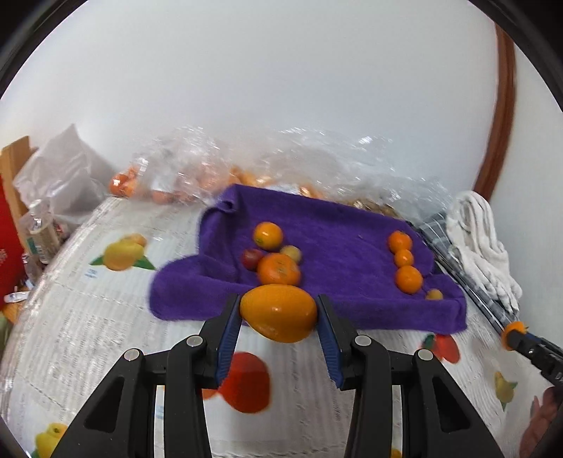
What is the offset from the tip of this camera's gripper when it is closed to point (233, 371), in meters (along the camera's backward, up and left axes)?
(-0.013, -0.062, 0.034)

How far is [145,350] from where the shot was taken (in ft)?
0.44

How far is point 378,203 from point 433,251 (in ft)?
0.50

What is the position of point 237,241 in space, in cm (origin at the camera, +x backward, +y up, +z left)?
(-26.3, 0.4, 5.0)

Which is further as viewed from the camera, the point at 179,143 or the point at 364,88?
the point at 364,88

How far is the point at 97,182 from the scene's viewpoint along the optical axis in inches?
13.61

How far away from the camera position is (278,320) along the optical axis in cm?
10.1

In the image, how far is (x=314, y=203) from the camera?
0.34 metres

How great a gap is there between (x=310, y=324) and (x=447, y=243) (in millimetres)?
414

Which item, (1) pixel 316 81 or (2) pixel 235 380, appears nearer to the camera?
(2) pixel 235 380

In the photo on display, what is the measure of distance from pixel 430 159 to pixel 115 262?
0.67 m

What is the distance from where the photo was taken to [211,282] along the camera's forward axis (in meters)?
0.16

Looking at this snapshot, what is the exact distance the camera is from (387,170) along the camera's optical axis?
37.1 cm

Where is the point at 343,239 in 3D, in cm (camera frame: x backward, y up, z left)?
(-32.5, 0.8, -10.1)

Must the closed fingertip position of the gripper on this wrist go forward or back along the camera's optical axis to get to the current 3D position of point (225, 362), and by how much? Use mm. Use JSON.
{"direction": "back", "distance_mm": 57}

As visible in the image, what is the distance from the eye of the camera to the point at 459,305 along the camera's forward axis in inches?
7.84

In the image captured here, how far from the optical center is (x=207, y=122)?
36.4 centimetres

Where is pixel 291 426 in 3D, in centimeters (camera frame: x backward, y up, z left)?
(-11.4, -13.0, -1.0)

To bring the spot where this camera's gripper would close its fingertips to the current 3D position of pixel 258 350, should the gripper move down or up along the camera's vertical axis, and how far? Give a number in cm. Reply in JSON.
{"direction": "down", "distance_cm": 5.2}

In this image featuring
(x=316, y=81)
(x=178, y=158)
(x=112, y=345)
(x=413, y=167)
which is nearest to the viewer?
(x=112, y=345)

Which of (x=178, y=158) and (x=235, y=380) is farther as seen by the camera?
(x=178, y=158)

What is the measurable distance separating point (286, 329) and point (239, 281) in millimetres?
117

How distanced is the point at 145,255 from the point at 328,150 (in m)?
0.35

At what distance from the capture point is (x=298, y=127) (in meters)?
0.38

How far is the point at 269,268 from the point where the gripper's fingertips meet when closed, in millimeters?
72

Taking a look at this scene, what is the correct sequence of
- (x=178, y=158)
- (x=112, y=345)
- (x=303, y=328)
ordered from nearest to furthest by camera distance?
(x=303, y=328) → (x=112, y=345) → (x=178, y=158)

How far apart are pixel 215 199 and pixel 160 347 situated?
0.690 feet
